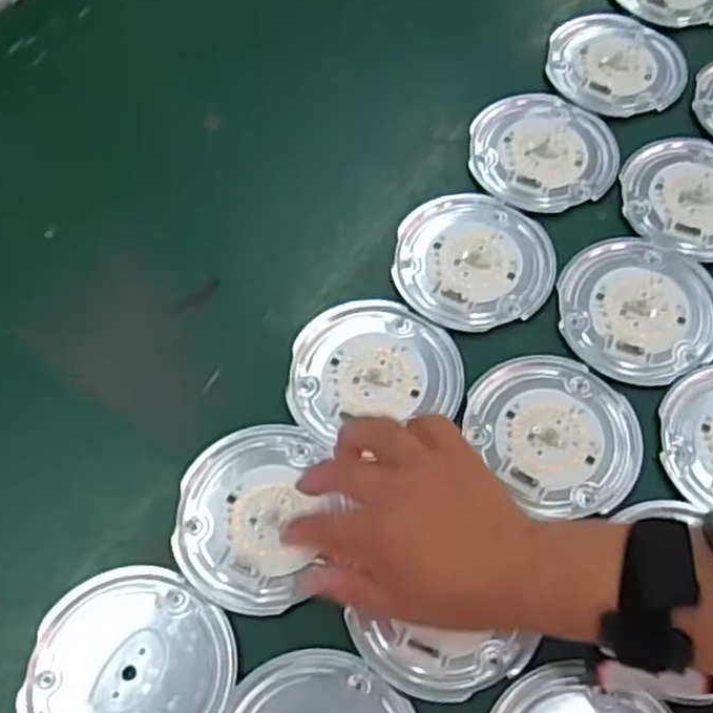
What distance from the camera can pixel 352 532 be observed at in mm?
374

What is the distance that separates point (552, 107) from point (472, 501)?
33.1 centimetres

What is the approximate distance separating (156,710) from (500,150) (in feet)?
1.38

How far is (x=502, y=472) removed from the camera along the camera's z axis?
0.45 meters

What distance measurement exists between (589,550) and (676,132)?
0.38m

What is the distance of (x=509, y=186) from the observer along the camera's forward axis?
0.55 m

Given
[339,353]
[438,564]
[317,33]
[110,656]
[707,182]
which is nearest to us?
[438,564]

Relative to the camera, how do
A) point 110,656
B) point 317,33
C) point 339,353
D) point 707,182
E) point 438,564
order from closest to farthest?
1. point 438,564
2. point 110,656
3. point 339,353
4. point 707,182
5. point 317,33

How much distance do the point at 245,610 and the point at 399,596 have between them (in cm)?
9.8

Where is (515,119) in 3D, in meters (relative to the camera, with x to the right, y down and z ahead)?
(0.113, -0.168, 0.568)

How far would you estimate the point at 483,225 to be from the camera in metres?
0.54

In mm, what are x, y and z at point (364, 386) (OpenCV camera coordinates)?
(5, 19, 481)

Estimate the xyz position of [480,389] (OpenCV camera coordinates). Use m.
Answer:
(0.076, 0.020, 0.480)

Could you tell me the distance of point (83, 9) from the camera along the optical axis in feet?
2.09

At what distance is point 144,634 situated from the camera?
0.41 m

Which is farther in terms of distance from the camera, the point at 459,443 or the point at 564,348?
the point at 564,348

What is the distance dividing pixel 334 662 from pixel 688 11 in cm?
57.2

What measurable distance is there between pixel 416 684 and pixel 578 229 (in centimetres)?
31.8

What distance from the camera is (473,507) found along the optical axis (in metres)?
0.35

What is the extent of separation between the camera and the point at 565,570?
32.5cm

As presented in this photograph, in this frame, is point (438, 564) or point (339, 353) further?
point (339, 353)

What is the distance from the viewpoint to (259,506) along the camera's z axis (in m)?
0.44

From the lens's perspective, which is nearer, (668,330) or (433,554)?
(433,554)
